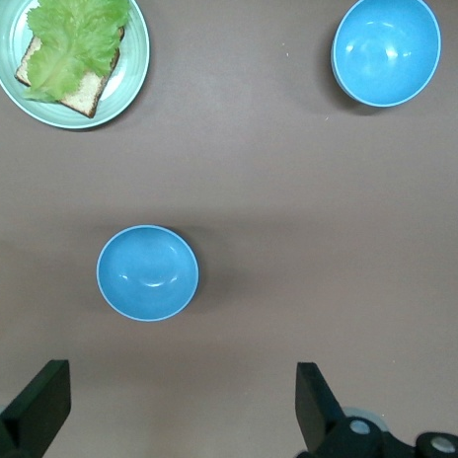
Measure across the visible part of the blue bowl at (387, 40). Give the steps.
Actual size ≈ 13.0 cm
Edges: (336, 31), (437, 64)
Size in the image = √((437 - 336)² + (64 - 31)²) = 106 px
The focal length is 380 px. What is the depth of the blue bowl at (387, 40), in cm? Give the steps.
Depth = focal length × actual size / size in the image = 380 × 13.0 / 106 = 46.6 cm
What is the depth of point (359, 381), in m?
0.61
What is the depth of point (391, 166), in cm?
53.9
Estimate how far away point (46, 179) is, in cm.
52.4
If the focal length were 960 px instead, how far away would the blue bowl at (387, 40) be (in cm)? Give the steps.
Depth = focal length × actual size / size in the image = 960 × 13.0 / 106 = 117.7 cm
